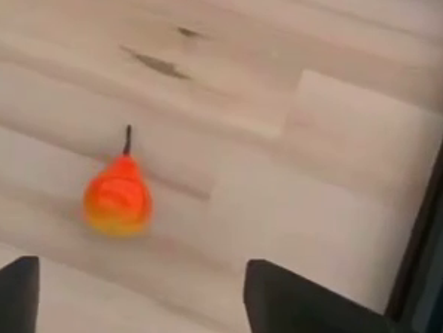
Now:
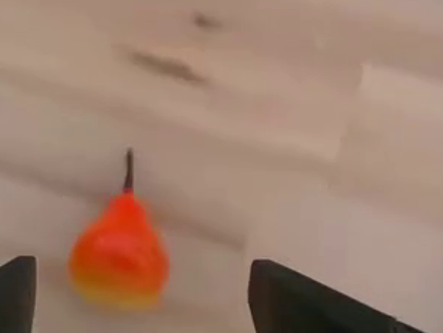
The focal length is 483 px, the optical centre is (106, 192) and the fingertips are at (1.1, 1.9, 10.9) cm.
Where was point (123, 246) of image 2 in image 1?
[121, 191]
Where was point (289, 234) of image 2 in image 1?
[243, 191]
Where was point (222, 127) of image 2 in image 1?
[198, 111]
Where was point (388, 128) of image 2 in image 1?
[318, 118]
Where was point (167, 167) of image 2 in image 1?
[157, 138]
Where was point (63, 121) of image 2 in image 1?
[81, 102]
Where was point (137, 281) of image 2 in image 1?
[131, 215]
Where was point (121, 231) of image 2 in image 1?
[120, 181]
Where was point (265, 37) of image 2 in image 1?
[232, 47]
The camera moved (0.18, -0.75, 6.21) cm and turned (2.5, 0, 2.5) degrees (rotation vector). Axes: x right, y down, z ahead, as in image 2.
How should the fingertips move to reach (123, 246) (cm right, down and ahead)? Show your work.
Same point in image 1: (121, 191)
Lens distortion: small
Without the rotation = (121, 191) rotated by (-2.5, 0, -2.5) degrees = (121, 211)
Parallax in y = 211 − 246 = -35 px
Pixels from centre = 211 − 192 = 19 px
Depth = (focal length × move down − pixels from centre × move ahead) / parallax = (483 × (-0.75) − 19 × 6.21) / (-35) = (-362.25 − 117.99) / (-35) = -480.24 / (-35) = 13.7 cm
Right of the camera = (x − centre x) × depth / focal length = (123 − 106) × 13.7 / 483 = 0.5 cm
Down from the camera = (y − centre y) × depth / focal length = (246 − 192) × 13.7 / 483 = 1.5 cm
From the fingertips = (right, down, depth) − fingertips = (0.5, 1.5, 13.7) − (1.1, 1.9, 10.9) = (-0.6, -0.4, 2.8) cm
If I closed now, would that point be between the fingertips? no
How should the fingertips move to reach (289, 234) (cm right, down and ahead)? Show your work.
Same point in image 1: (243, 191)
Lens distortion: small
Without the rotation = (243, 191) rotated by (-2.5, 0, -2.5) degrees = (243, 206)
Parallax in x = 243 − 289 = -46 px
Pixels from centre = 243 − 106 = 137 px
Depth = (focal length × move right − pixels from centre × move ahead) / parallax = (483 × 0.18 − 137 × 6.21) / (-46) = (86.94 − 850.77) / (-46) = -763.83 / (-46) = 16.6 cm
Right of the camera = (x − centre x) × depth / focal length = (289 − 106) × 16.6 / 483 = 6.3 cm
Down from the camera = (y − centre y) × depth / focal length = (234 − 192) × 16.6 / 483 = 1.4 cm
From the fingertips = (right, down, depth) − fingertips = (6.3, 1.4, 16.6) − (1.1, 1.9, 10.9) = (5.2, -0.5, 5.7) cm
If I closed now, would that point be between the fingertips? no
